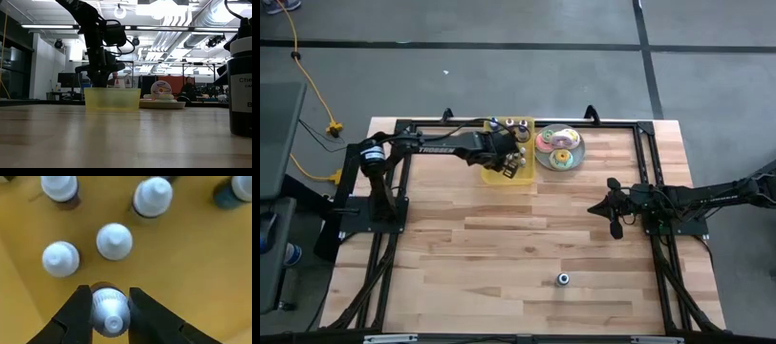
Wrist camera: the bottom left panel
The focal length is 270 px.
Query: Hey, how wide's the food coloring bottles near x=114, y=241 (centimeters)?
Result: 1.8
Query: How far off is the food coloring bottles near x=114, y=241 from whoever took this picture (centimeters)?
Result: 12.8
